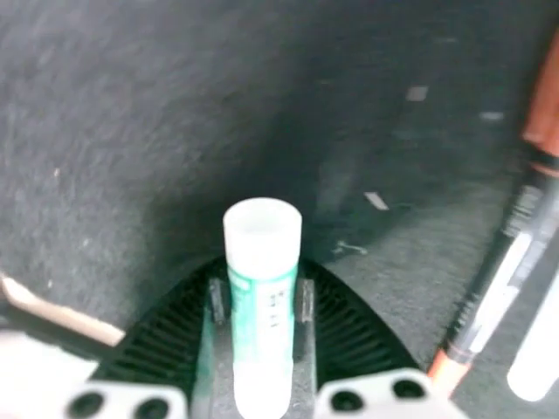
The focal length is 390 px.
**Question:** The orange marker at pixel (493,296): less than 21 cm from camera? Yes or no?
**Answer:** yes

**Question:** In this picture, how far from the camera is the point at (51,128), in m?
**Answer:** The camera is 0.111 m from the point at (51,128).

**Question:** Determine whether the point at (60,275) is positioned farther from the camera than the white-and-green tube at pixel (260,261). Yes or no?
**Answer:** yes

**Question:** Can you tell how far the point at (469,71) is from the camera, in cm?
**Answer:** Close to 9.6 cm.

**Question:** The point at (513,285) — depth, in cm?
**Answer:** Around 13.1 cm.

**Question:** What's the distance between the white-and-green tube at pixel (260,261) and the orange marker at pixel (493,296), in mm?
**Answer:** Close to 82 mm.

